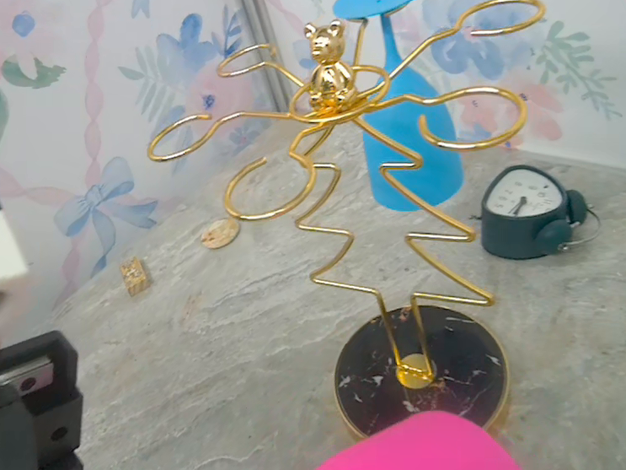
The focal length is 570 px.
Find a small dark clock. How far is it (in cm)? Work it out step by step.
Position in the image: (529, 214)
Edges: (500, 257), (554, 176)
Size in the image = sqrt((554 - 500)^2 + (257 - 176)^2) = 97 px
Physical size ≈ 9.6 cm
Distance from the camera = focal length * physical size / size in the image = 570 * 9.6 / 97 = 56.4 cm
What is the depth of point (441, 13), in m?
0.74
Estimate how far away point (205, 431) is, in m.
0.57
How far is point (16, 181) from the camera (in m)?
0.79
